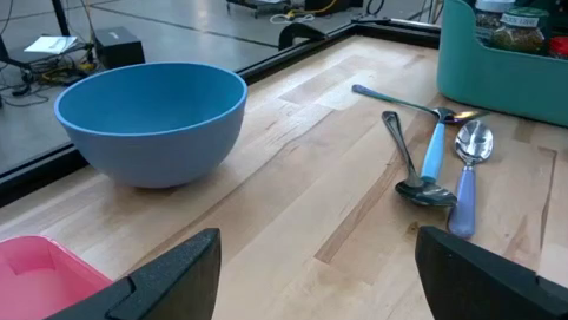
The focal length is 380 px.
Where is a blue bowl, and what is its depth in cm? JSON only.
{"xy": [150, 117], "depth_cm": 37.2}
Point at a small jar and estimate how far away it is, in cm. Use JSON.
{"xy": [520, 34], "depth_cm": 41.9}
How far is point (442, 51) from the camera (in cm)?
46.1
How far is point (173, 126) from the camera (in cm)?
37.9
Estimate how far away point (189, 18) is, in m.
4.394
